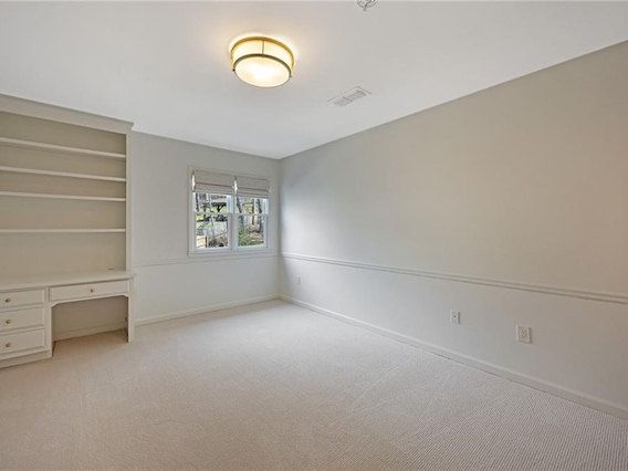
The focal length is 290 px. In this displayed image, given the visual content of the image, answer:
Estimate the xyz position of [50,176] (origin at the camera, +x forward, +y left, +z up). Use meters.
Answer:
(3.01, 2.82, 0.63)

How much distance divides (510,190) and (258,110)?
244 cm

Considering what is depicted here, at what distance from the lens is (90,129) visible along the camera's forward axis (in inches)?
126

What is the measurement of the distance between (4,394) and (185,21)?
2.94 metres

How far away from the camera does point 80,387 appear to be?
2.23 meters

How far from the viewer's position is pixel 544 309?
2.38 meters

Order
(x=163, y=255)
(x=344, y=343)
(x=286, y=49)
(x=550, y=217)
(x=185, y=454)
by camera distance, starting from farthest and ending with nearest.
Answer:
(x=163, y=255) > (x=344, y=343) > (x=550, y=217) > (x=286, y=49) > (x=185, y=454)

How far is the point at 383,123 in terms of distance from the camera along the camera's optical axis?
3460 millimetres

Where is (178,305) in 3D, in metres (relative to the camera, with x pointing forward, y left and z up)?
(3.99, 1.88, -0.97)

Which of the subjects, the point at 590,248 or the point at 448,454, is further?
the point at 590,248

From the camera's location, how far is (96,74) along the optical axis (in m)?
2.27

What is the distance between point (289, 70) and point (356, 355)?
2577mm

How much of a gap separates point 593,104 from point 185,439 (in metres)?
3.48

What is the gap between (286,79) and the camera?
2106 millimetres

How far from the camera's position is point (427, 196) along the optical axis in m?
3.11

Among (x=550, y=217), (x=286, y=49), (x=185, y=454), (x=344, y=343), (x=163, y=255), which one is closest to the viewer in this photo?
(x=185, y=454)

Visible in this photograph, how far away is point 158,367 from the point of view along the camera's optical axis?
2588 millimetres

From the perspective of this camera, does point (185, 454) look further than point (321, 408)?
No

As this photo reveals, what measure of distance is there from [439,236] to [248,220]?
301cm

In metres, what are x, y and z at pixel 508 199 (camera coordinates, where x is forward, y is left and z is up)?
(2.56, -1.62, 0.30)

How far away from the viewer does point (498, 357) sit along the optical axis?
262cm

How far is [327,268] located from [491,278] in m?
2.08

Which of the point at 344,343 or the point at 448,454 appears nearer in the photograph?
the point at 448,454
